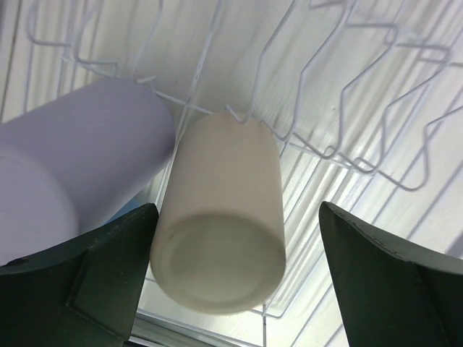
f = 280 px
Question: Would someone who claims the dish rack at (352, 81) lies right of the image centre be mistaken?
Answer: no

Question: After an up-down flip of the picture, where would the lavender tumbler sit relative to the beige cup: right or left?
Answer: left

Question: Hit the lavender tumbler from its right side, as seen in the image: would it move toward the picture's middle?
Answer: no

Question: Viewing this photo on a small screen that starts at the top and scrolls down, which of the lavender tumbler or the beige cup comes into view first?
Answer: the lavender tumbler

